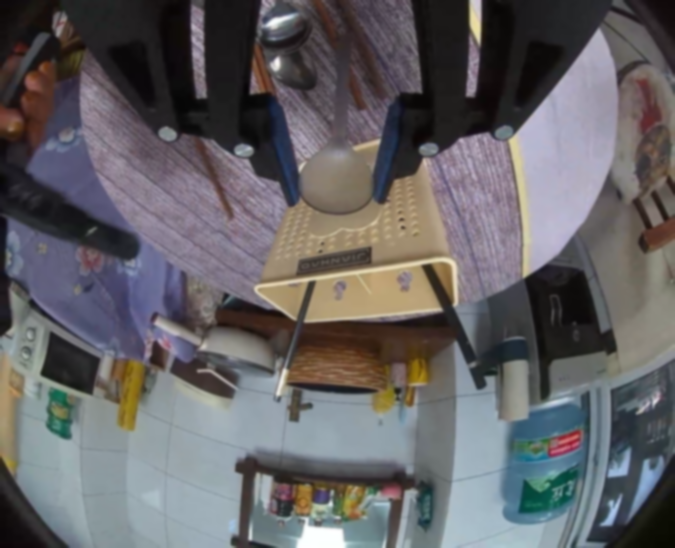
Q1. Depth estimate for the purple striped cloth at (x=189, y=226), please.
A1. 37.4 centimetres.

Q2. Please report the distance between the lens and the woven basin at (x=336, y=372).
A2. 71.3 centimetres.

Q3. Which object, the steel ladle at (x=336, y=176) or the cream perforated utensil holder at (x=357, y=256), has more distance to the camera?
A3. The cream perforated utensil holder.

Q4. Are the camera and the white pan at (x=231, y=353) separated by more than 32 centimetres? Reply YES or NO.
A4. YES.

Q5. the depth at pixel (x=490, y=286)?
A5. 44.0 centimetres.

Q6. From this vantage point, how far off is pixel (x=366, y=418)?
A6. 99.3 centimetres.

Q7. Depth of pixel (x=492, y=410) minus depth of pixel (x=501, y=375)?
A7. 9.8 centimetres.

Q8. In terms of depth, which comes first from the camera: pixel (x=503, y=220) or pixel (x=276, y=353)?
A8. Pixel (x=503, y=220).

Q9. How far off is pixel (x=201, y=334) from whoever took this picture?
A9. 74.5 centimetres.

